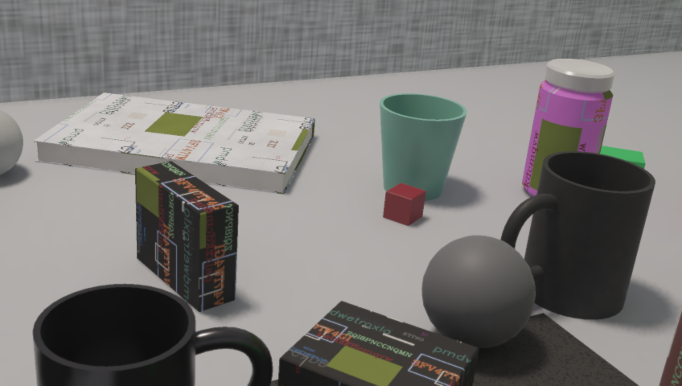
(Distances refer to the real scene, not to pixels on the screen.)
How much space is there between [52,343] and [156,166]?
0.194 meters

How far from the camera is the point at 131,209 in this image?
625mm

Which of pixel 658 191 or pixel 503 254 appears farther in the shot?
pixel 658 191

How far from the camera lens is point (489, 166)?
773mm

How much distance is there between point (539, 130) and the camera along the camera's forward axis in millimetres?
688

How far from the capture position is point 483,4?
108.9cm

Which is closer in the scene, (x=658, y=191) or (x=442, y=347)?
(x=442, y=347)

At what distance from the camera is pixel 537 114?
0.690 meters

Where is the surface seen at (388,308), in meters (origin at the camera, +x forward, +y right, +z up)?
(0.523, 0.031, -0.075)

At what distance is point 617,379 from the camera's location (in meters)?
0.469

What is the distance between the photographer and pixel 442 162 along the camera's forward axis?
2.203 feet

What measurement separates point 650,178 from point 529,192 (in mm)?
193

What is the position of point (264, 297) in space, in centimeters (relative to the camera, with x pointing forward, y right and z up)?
(52.4, -4.9, -6.7)

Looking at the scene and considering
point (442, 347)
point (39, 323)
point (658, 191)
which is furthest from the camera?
point (658, 191)

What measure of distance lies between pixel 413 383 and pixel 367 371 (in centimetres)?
2.4

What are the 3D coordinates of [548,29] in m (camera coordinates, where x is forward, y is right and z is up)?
(1.166, 0.298, 0.235)

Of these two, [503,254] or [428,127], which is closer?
[503,254]

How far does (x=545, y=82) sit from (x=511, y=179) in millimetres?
104

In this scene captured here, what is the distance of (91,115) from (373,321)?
1.382 feet

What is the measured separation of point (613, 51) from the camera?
1.252m

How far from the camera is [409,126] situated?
650 millimetres

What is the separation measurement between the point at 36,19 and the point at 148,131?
7.68 inches

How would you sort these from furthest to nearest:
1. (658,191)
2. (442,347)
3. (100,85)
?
(100,85) > (658,191) > (442,347)
